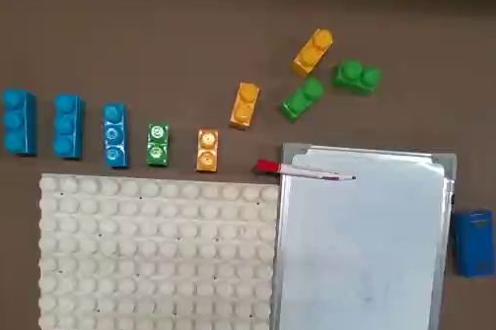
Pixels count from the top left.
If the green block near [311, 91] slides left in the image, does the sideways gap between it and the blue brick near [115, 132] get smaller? yes
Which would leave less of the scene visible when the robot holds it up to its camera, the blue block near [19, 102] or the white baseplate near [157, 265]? the white baseplate
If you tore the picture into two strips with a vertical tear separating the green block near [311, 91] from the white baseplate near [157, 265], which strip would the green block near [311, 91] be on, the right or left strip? right
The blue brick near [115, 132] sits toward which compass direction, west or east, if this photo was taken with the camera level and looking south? east
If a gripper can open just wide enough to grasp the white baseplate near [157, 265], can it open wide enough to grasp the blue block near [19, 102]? yes
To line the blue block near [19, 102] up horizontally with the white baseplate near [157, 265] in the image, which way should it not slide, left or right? left
